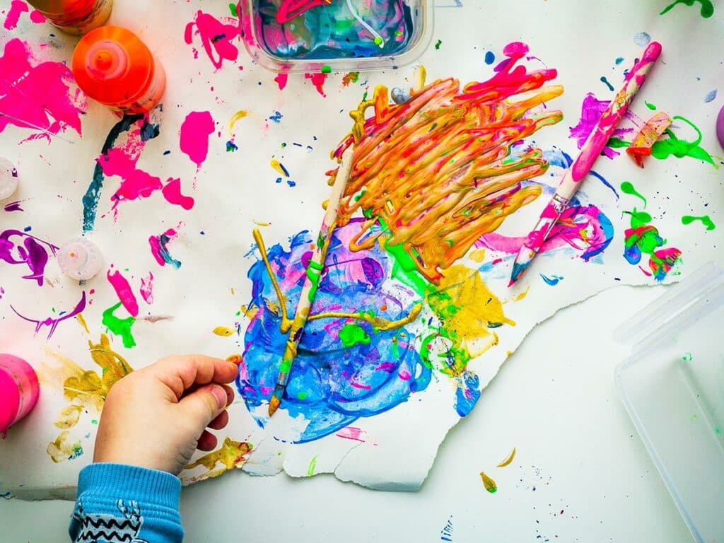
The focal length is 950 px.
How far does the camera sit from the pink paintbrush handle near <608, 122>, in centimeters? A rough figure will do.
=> 58 centimeters
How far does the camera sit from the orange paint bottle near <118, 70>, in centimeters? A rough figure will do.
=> 56 centimeters
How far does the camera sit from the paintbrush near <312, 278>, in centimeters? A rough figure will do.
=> 58 centimeters
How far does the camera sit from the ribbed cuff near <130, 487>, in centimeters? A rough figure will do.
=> 51 centimeters
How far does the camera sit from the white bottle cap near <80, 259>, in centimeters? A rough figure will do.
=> 59 centimeters
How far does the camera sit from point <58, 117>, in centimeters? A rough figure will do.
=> 60 centimeters
